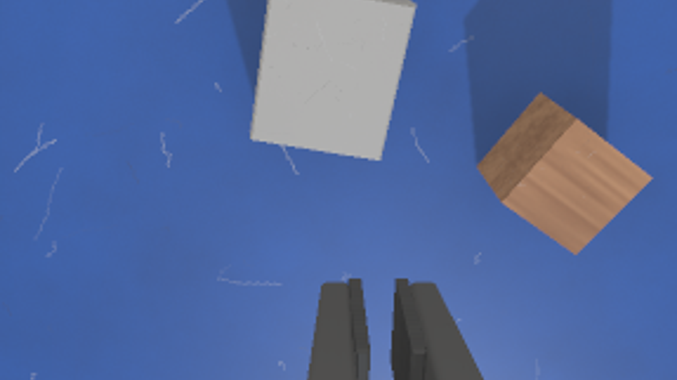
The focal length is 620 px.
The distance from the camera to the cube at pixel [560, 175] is 17.9 centimetres.
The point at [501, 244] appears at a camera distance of 22.0 centimetres.
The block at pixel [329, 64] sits 16.4 centimetres from the camera.
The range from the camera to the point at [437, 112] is 20.1 centimetres.
